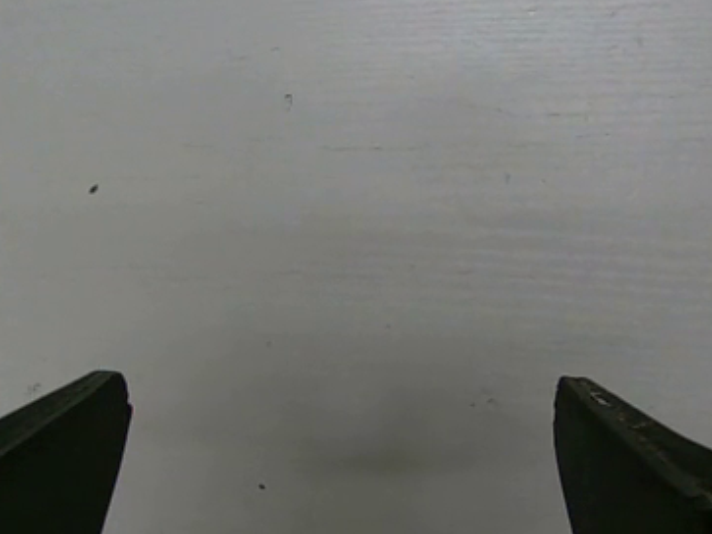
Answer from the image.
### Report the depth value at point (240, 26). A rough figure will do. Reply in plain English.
It's about 255 mm away.

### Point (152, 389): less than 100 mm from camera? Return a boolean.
false

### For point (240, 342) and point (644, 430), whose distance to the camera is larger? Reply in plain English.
Point (240, 342), it's more distant.

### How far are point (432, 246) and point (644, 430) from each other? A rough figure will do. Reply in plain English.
It comes to 155 mm.

